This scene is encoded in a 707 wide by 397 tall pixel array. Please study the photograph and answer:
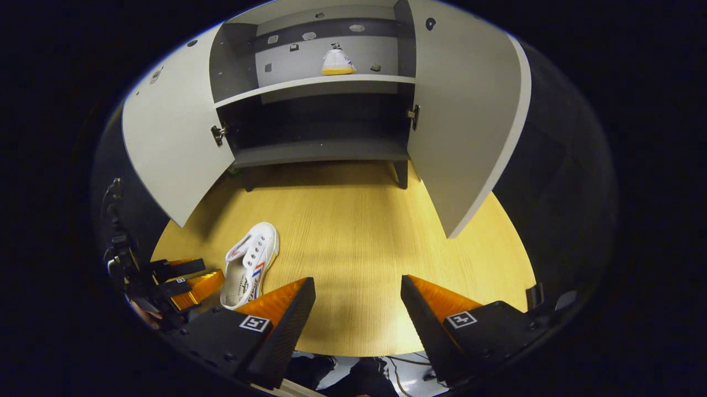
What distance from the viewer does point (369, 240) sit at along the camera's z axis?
36.4 centimetres

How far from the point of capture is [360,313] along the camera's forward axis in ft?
0.81

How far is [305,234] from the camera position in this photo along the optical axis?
381 millimetres

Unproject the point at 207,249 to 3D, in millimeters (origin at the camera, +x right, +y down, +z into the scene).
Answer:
(-398, 143, 338)

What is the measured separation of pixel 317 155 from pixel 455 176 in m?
0.30

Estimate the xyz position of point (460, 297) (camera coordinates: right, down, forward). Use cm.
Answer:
(7.1, 7.2, 8.5)

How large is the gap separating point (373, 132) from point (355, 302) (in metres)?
0.48

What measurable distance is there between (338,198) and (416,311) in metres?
0.39

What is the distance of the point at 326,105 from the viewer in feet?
1.79

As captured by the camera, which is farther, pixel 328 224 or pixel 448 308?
pixel 328 224

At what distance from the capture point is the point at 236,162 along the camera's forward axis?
38.8 centimetres

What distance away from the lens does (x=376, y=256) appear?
1.101ft

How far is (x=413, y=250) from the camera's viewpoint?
13.46 inches

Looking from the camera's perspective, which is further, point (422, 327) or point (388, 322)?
point (388, 322)

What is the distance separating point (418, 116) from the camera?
28.2cm

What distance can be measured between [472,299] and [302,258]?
14.30 inches

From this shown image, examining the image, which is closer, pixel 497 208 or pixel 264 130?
pixel 497 208

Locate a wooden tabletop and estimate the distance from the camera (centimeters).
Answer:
[353,231], 38.4 centimeters
